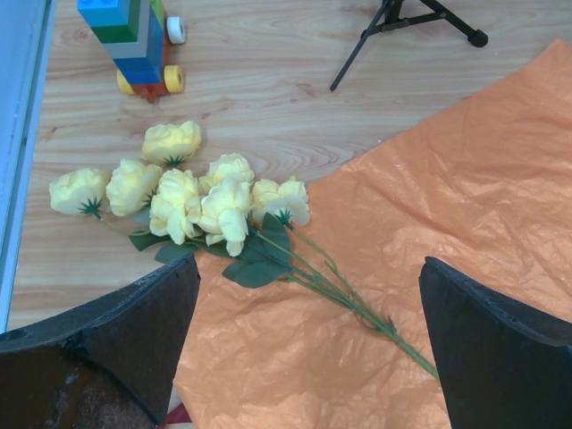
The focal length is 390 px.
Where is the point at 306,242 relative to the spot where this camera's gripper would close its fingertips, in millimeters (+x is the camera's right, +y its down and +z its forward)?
(11, 8, 219)

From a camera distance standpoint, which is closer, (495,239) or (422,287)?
(422,287)

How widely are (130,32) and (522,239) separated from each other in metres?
0.400

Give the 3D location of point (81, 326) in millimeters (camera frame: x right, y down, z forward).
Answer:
(-42, 23, 82)

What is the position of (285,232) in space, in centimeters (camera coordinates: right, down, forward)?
(0.0, 1.6, 34.3)

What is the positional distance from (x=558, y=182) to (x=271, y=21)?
35.7cm

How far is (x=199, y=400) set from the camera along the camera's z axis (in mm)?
325

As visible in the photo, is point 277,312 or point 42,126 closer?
point 277,312

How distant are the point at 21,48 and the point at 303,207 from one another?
0.412m

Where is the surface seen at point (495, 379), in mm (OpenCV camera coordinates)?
(49, 38, 86)

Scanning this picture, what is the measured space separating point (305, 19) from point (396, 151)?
0.198 m

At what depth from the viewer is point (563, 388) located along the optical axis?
2.45 inches

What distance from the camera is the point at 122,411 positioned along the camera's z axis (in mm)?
91

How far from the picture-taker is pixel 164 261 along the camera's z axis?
35.2cm

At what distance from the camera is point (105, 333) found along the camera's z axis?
0.083 m

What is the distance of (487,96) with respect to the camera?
41.2cm

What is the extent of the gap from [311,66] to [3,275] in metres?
0.399

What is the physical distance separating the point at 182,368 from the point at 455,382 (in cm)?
27.9

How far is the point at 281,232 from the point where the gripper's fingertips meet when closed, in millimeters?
193

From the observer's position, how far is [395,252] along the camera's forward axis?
0.362m

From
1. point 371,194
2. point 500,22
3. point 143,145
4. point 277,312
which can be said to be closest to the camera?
point 277,312

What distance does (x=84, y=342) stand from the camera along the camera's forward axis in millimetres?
75

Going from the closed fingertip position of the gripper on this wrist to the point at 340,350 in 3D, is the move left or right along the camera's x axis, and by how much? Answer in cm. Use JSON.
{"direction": "right", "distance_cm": 4.0}

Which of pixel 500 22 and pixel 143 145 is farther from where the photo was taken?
pixel 500 22

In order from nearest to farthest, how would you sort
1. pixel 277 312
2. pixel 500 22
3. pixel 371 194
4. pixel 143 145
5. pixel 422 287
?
pixel 422 287 → pixel 277 312 → pixel 371 194 → pixel 143 145 → pixel 500 22

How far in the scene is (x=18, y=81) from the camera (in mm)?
481

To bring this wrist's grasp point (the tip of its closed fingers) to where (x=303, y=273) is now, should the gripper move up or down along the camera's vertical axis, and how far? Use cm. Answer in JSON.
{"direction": "down", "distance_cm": 3.5}
